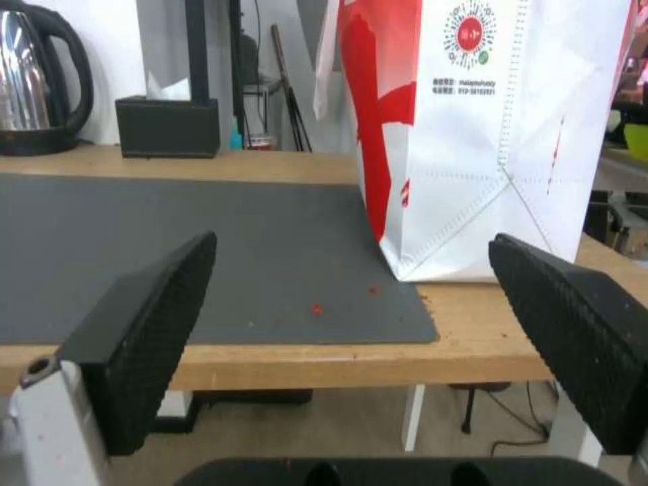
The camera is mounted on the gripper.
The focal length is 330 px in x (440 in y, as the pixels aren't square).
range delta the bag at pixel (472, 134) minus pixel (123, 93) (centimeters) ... -49.7
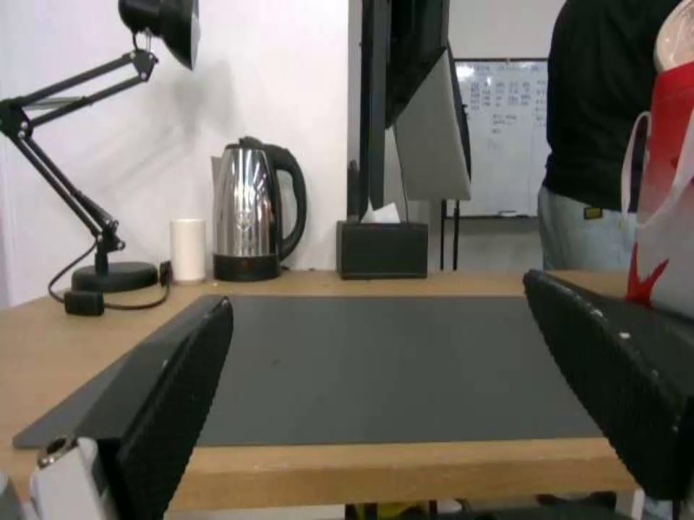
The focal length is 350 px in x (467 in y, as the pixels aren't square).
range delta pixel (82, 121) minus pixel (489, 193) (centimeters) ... -193.7
